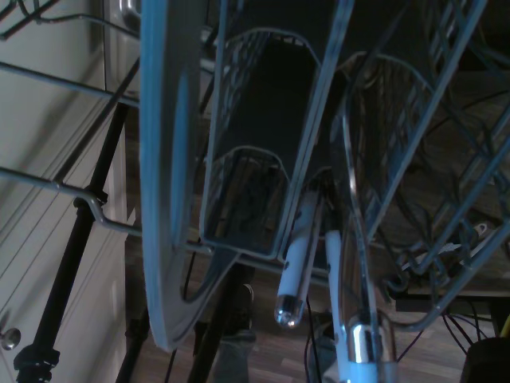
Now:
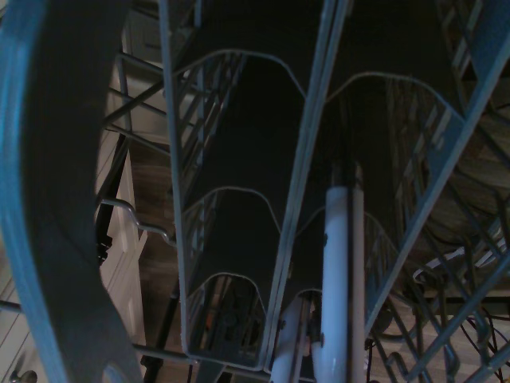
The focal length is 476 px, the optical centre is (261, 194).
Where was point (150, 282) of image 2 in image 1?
[134, 267]
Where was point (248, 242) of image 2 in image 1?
[271, 125]
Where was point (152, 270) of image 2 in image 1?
[138, 254]
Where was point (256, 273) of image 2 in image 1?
[279, 149]
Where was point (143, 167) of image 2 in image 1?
[136, 145]
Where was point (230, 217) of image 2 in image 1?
[253, 104]
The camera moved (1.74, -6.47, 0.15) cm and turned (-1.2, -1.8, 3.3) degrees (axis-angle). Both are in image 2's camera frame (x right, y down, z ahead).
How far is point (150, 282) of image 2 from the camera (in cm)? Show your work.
Match in image 1: (134, 267)
Lens distortion: small
Corrected for the turn = (134, 267) rotated by (1.2, 1.8, -3.3) degrees = (154, 263)
Shift in y = 263 − 282 = -19 px
Pixels from centre = 263 − 194 = 69 px
Depth = (focal length × move down − pixels from centre × move ahead) ÷ shift = (476 × (-6.47) − 69 × 0.15) ÷ (-19) = (-3079.72 − 10.35) ÷ (-19) = -3090.07 ÷ (-19) = 162.6 cm
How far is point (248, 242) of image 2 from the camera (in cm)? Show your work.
Match in image 1: (271, 125)
Lens distortion: small
Corrected for the turn = (271, 125) rotated by (1.2, 1.8, -3.3) degrees = (282, 114)
Shift in y = 114 − 242 = -128 px
Pixels from centre = 114 − 194 = -80 px
Depth = (focal length × move down − pixels from centre × move ahead) ÷ shift = (476 × (-6.47) − (-80) × 0.15) ÷ (-128) = (-3079.72 − (-12)) ÷ (-128) = -3067.72 ÷ (-128) = 24.0 cm
